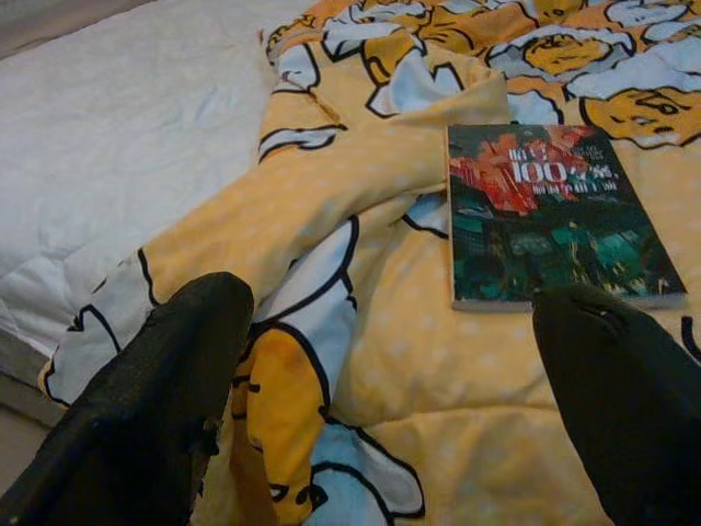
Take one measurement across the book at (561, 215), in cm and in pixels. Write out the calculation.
Physical size ≈ 14.1 cm
Edges: (450, 218), (646, 214)
Size in the image = √((646 - 450)² + (218 - 214)²) = 196 px
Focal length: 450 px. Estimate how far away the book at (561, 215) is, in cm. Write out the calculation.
Distance = focal length · physical size / size in the image = 450 · 14.1 / 196 = 32.4 cm
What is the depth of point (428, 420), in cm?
28.9
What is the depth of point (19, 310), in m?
0.495
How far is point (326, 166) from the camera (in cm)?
36.7
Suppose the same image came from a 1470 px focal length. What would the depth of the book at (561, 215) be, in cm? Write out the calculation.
Distance = focal length · physical size / size in the image = 1470 · 14.1 / 196 = 105.8 cm
